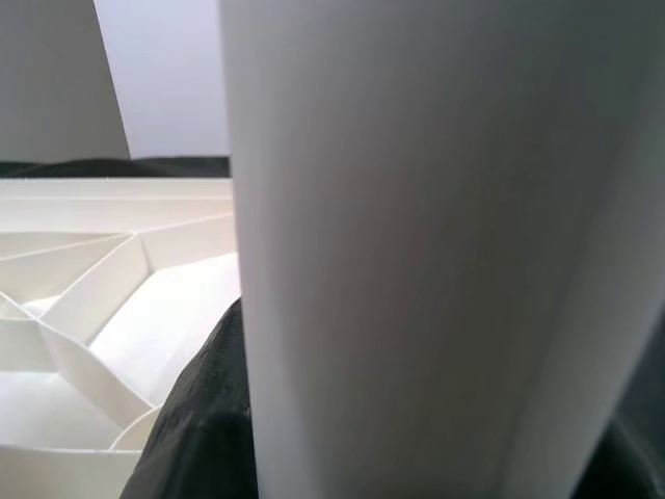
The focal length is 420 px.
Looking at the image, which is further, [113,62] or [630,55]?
[113,62]

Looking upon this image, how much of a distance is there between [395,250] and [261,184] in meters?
0.020

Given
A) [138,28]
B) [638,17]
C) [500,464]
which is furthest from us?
[138,28]

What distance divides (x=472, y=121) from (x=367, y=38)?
0.014 metres

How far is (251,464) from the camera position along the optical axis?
0.064 meters

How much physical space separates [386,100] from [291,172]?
0.015 metres

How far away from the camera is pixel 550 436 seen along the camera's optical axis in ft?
0.202

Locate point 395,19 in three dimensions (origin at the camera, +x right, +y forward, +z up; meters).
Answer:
(0.007, 0.044, 0.024)

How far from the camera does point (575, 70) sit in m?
0.043

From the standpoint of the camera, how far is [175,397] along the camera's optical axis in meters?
0.068

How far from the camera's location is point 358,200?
0.050 metres

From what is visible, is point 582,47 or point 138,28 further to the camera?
point 138,28

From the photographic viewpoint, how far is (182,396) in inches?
2.61

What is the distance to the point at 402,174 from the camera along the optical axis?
0.048 metres

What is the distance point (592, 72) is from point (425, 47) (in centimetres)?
1.7

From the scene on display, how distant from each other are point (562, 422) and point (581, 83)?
0.047 meters

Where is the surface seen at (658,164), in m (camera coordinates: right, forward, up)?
(0.039, 0.050, 0.010)

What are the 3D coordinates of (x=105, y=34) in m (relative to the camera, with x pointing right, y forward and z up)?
(-0.272, 0.501, 0.251)

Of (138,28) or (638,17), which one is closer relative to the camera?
(638,17)

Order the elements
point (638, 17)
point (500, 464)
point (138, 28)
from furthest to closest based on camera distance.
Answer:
point (138, 28) → point (500, 464) → point (638, 17)

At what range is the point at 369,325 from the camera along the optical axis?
55mm

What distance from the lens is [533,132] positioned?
4.5 cm
